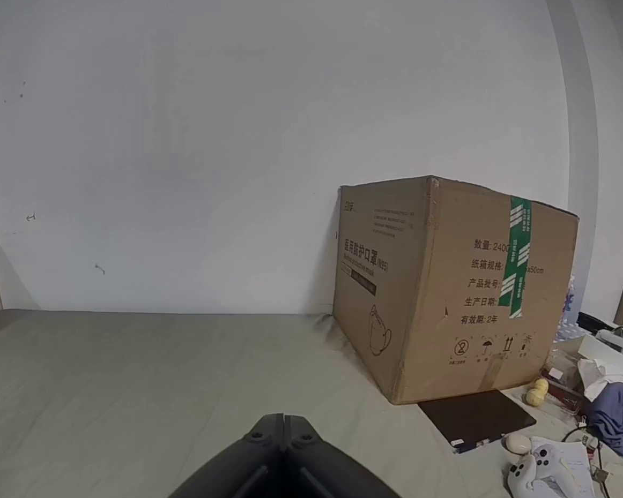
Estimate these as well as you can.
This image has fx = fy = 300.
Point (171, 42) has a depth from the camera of 913 mm.
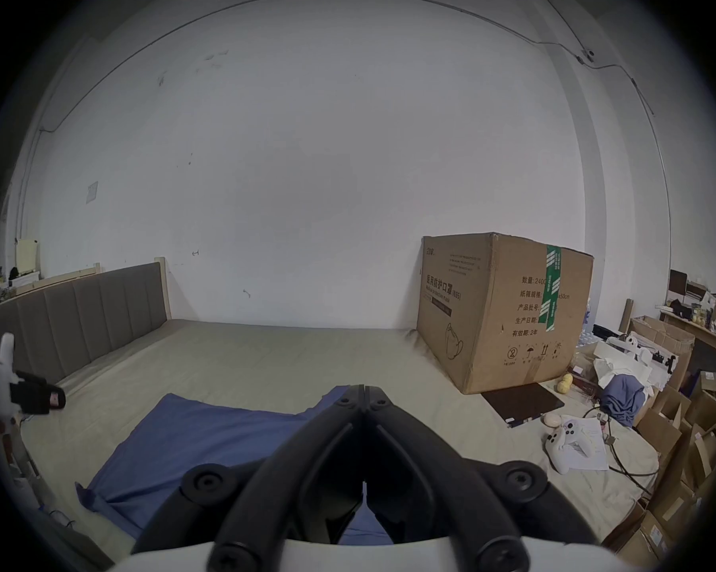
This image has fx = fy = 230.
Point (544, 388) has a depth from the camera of 566 mm.
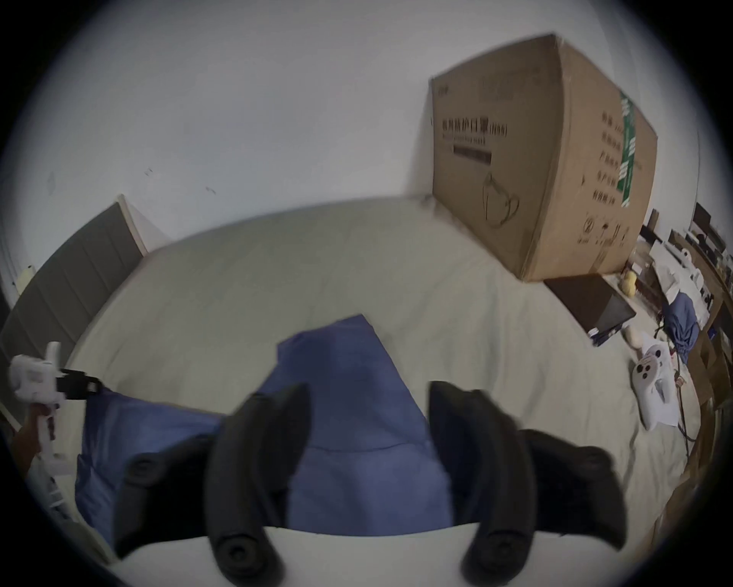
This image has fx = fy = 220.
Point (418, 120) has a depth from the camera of 625 mm.
